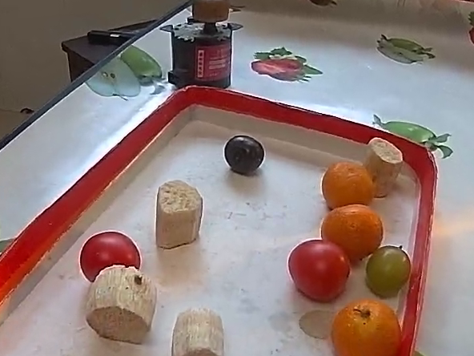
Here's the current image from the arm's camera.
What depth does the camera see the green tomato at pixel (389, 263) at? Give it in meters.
about 0.253 m

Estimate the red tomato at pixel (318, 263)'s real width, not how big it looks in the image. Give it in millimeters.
about 33 mm

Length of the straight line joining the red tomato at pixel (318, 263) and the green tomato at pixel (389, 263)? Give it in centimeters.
about 4.4 cm

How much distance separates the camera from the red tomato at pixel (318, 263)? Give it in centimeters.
about 24.9 cm

